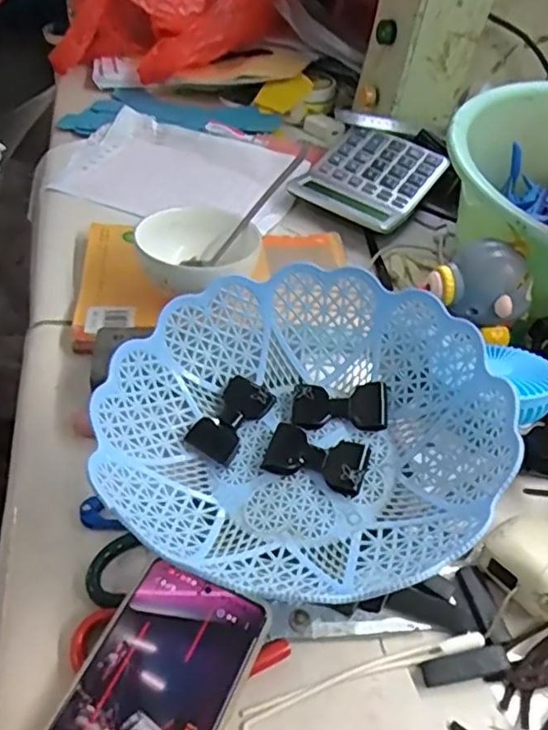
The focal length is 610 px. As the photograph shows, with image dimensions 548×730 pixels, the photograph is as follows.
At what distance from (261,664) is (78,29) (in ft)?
2.937

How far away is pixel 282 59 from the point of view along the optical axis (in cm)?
89.9

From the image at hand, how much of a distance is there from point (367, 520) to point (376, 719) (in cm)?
10.4

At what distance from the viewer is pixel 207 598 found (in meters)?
0.335

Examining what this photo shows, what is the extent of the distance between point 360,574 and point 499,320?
250mm

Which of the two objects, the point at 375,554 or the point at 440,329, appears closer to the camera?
the point at 375,554

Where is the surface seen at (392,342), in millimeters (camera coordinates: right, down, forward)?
(84, -16, 432)

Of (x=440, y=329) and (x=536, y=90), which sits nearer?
(x=440, y=329)

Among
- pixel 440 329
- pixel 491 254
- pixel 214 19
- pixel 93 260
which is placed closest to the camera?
pixel 440 329

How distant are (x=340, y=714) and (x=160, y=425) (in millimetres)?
201

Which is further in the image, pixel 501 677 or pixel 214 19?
pixel 214 19

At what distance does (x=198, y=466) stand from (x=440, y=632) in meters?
0.177

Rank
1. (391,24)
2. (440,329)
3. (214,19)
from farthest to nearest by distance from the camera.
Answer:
(214,19)
(391,24)
(440,329)

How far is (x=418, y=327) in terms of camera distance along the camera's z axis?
0.421 m

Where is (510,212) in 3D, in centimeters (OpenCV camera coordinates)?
(18.9, -12.2, 48.3)

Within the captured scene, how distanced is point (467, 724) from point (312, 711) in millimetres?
83

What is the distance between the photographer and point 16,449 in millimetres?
430

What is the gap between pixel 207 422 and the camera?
41.5 cm

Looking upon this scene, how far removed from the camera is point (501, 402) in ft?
1.197

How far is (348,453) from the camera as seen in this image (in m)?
0.399

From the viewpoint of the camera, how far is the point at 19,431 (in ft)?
1.454

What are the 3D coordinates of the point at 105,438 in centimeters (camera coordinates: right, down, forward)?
(-10.3, 4.5, 36.8)

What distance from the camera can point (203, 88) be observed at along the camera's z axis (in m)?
0.905
